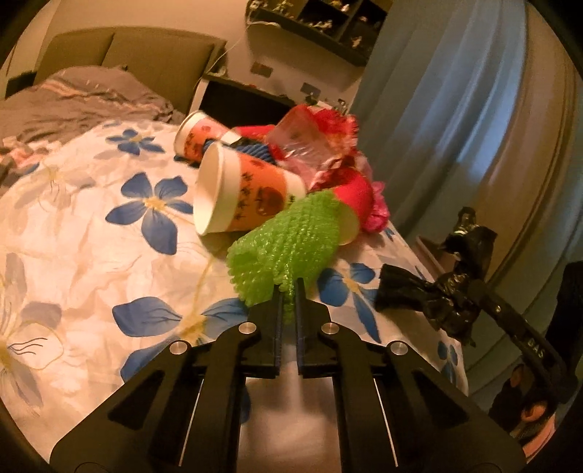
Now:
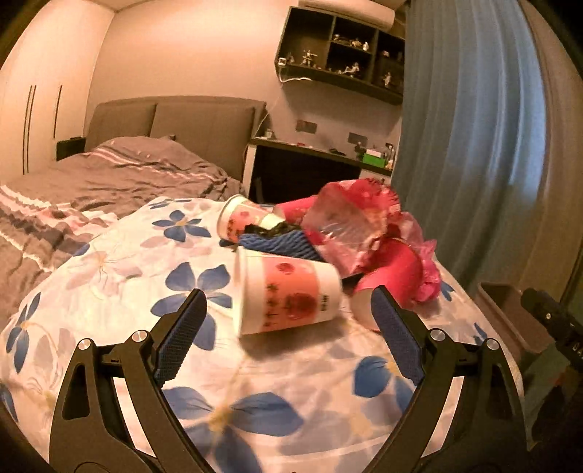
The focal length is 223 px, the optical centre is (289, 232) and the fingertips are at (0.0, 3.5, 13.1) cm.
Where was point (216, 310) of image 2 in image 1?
[176, 215]
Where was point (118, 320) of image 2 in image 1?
[70, 230]
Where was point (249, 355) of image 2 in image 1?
[215, 258]
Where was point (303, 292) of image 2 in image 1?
[273, 188]
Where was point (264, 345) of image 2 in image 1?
[230, 248]
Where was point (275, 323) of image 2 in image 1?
[245, 216]
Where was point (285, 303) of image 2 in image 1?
[257, 195]
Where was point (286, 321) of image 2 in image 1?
[255, 216]
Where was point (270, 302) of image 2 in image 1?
[244, 190]
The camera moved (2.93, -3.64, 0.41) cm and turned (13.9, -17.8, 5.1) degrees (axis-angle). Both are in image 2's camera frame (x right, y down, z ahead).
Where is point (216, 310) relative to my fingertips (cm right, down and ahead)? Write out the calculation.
Same point in image 1: (176, 215)
Lens distortion: too large to triangulate
Estimated depth ≈ 19.3 cm
Right of the camera ≈ -6.8 cm
Down from the camera ≈ 7.4 cm
Offset = (right, down, depth) − fingertips = (-6.8, 7.4, 19.3) − (0.0, 3.5, 13.1) = (-6.8, 3.9, 6.2) cm
Between the fingers? no
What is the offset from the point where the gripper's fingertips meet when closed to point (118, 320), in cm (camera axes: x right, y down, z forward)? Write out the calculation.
Same point in image 1: (70, 230)
Lens distortion: too large to triangulate
Estimated depth ≈ 14.9 cm
Right of the camera ≈ -15.9 cm
Down from the camera ≈ 8.3 cm
Offset = (right, down, depth) − fingertips = (-15.9, 8.3, 14.9) − (0.0, 3.5, 13.1) = (-15.9, 4.8, 1.8) cm
Between the fingers? no
